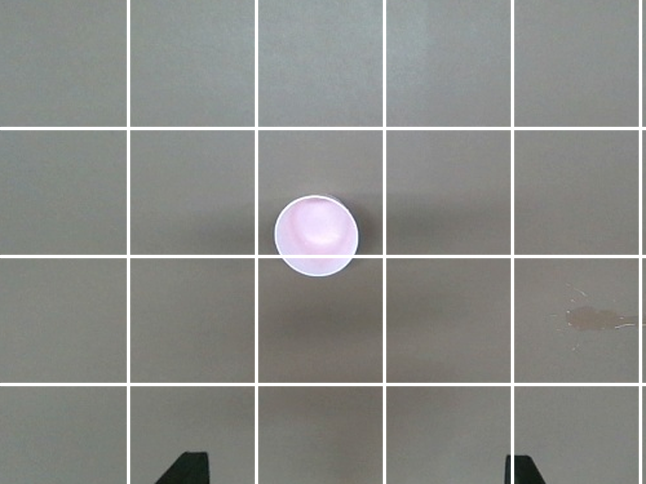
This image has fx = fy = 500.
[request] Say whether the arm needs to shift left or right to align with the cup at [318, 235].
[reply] left
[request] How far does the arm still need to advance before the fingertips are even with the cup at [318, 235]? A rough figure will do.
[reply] 38 cm
